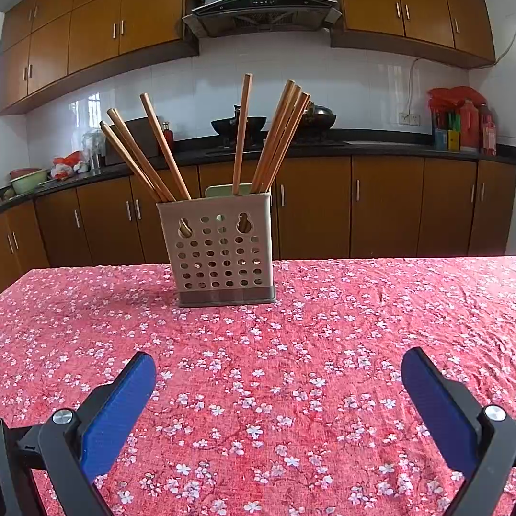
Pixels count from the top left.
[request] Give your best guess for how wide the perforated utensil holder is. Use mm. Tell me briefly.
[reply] About 126mm across.
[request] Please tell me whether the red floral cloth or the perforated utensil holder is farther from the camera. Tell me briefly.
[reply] The perforated utensil holder, I'd say.
